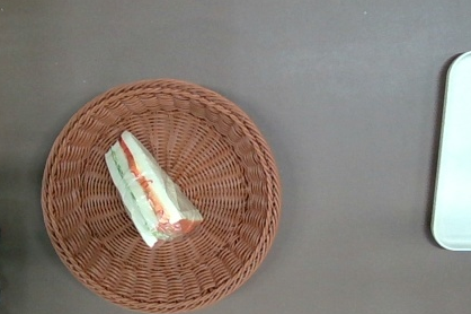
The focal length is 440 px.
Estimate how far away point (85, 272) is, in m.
0.55
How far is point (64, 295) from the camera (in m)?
0.61
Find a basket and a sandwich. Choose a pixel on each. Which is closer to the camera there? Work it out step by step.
Basket: at (218, 270), depth ≈ 56.8 cm
Sandwich: at (152, 191), depth ≈ 48.3 cm
Compare the depths: 48.3 < 56.8
Closer: sandwich
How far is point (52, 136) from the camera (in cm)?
57.7
